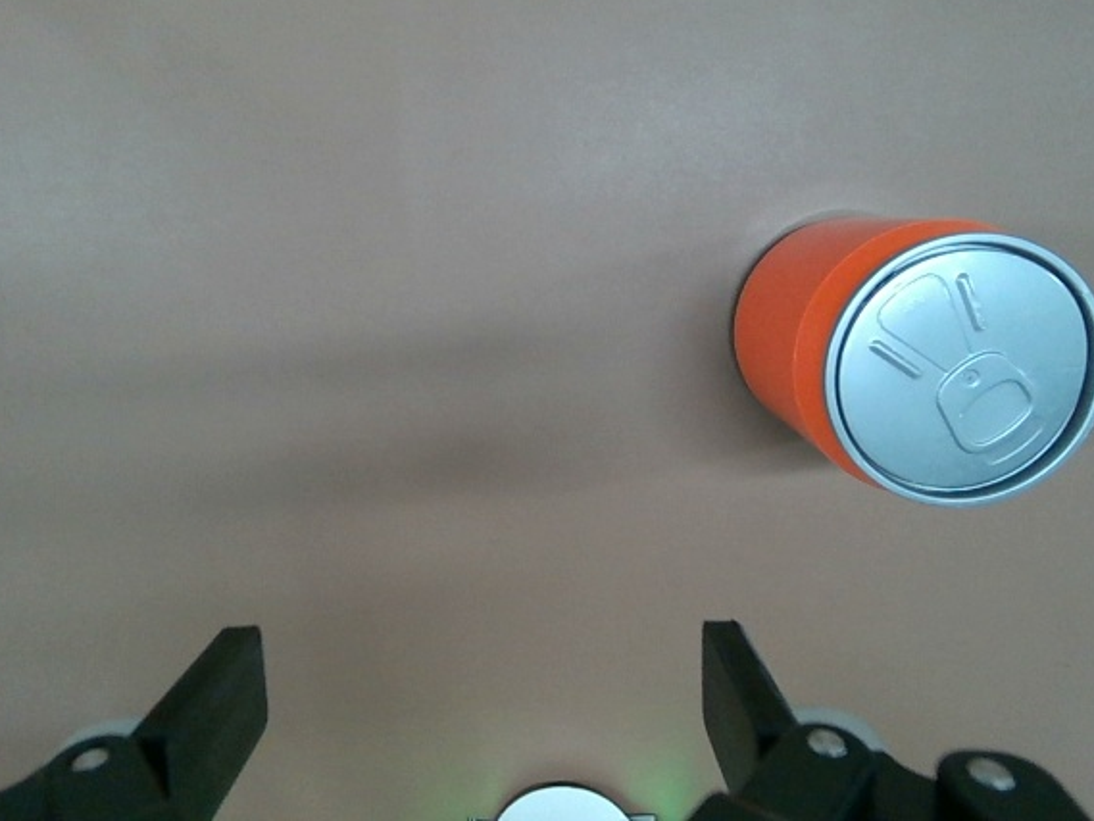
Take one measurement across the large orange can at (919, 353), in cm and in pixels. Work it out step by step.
Real size ~ 16.5 cm
Endpoints: (868, 482), (972, 221)
Size in pixels = sqrt((972 - 868)**2 + (482 - 221)**2) = 281 px
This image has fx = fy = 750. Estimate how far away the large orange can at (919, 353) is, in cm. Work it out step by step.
Depth = focal length * real size / size in pixels = 750 * 16.5 / 281 = 44.0 cm
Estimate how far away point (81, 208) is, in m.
0.632
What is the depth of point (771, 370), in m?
0.533
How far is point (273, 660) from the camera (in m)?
0.709
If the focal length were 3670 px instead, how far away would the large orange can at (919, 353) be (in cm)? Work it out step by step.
Depth = focal length * real size / size in pixels = 3670 * 16.5 / 281 = 215.5 cm
